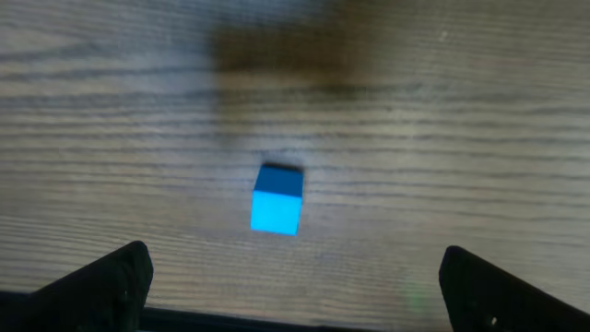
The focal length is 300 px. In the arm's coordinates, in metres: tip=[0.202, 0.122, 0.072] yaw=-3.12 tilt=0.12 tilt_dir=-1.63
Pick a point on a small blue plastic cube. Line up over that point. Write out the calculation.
Small blue plastic cube: pixel (277, 205)
Spot straight below the gripper: (305, 147)
Gap right in the image ≈ -0.016 m
Gap up in the image ≈ -0.024 m
Image right, in the arm's axes = (cos(yaw), sin(yaw)) = (cos(-3.12), sin(-3.12)) = (-1.000, -0.022)
Image up, in the arm's axes = (-sin(yaw), cos(yaw)) = (0.022, -1.000)
Move = gap right × image right + gap up × image up = -0.016 × (-1.000, -0.022) + (-0.024) × (0.022, -1.000) = (0.015, 0.024) m
Goal = tip + move = (0.202, 0.122) + (0.015, 0.024) = (0.217, 0.146) m
Length of the move = √(0.015² + 0.024²) = 0.028 m
Lined up before the move (within 0.02 m)? 0.028 ≥ 0.02, so no
